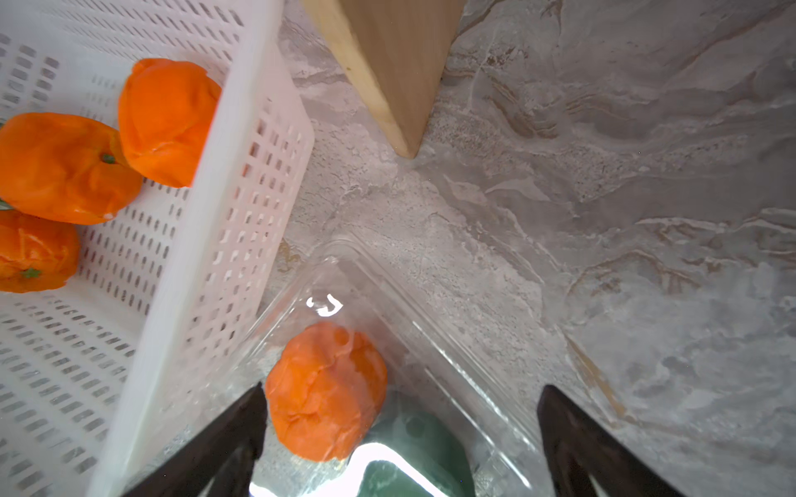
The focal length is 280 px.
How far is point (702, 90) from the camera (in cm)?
16.1
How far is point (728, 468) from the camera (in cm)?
14.5
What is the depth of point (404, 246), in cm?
19.4
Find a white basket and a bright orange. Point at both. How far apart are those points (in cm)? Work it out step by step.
White basket: at (161, 295), depth ~ 10.9 cm
Bright orange: at (170, 94), depth ~ 17.0 cm
Gap in the image plane ~ 11.4 cm
Depth gap = 17.0 - 10.9 = 6.1 cm
Total distance = sqrt(gap in the image plane**2 + depth gap**2) = sqrt(11.4**2 + 6.1**2) = 12.9 cm
